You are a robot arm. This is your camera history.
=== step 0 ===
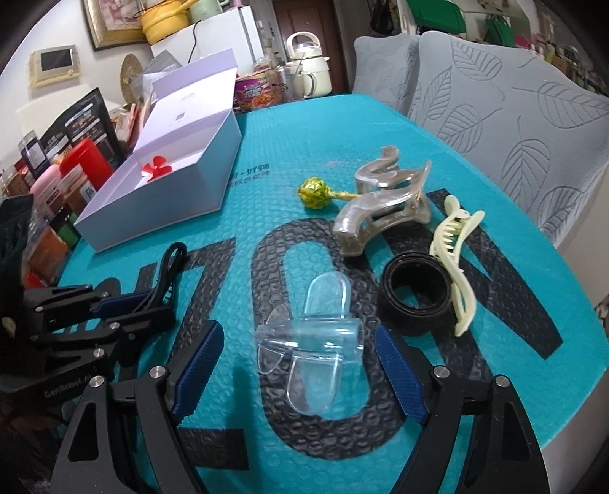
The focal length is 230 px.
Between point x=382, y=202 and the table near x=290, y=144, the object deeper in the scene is the table near x=290, y=144.
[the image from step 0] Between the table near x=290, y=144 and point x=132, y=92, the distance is 71 centimeters.
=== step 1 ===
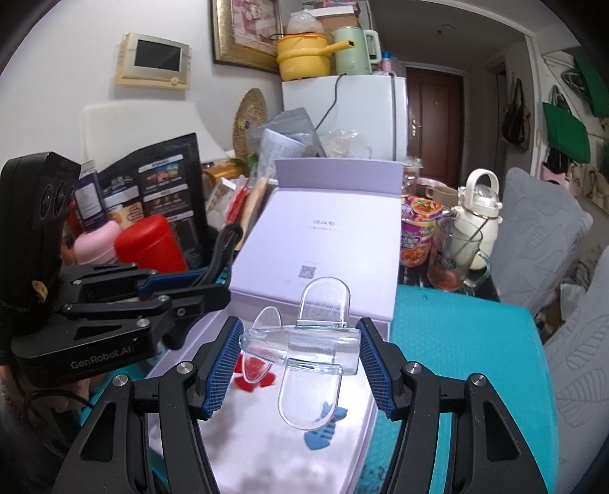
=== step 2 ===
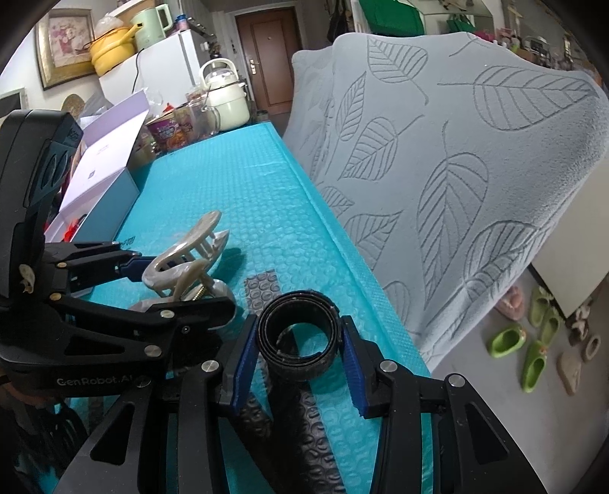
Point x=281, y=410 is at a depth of 10 centimeters.
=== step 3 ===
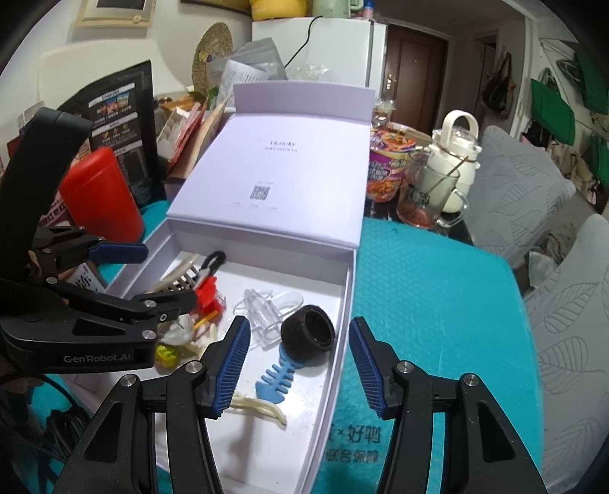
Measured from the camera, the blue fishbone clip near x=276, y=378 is 17 centimeters away.
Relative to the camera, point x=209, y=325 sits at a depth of 21 centimeters.
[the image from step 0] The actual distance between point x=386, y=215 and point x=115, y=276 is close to 27 centimeters.
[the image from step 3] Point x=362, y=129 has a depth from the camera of 29 centimeters.
